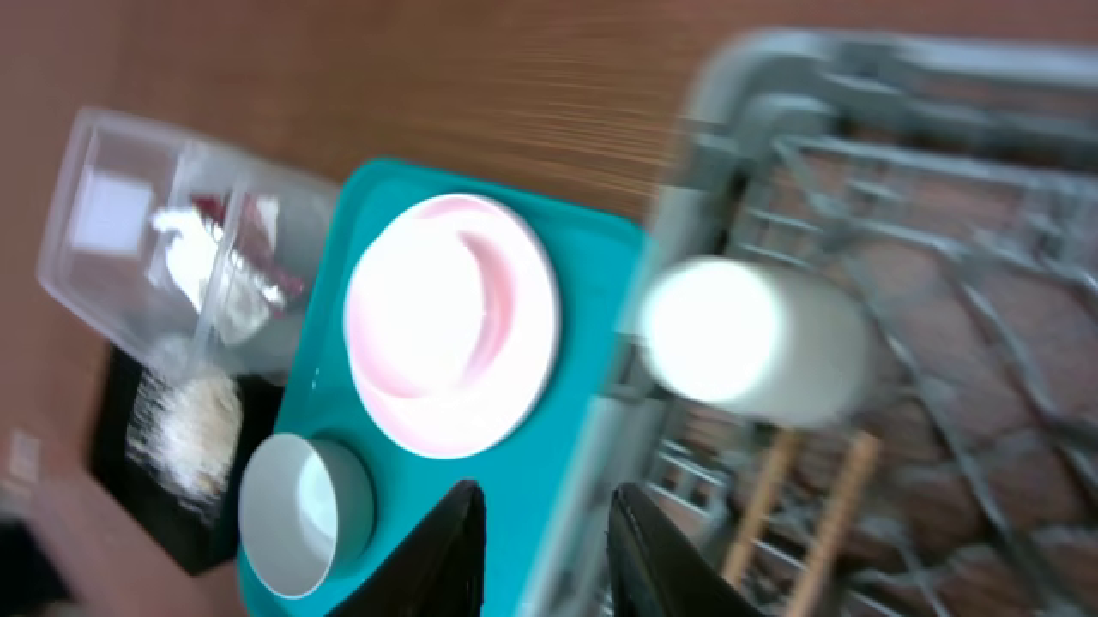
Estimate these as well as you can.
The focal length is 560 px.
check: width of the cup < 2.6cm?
No.

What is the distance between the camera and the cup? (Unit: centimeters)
20.4cm.

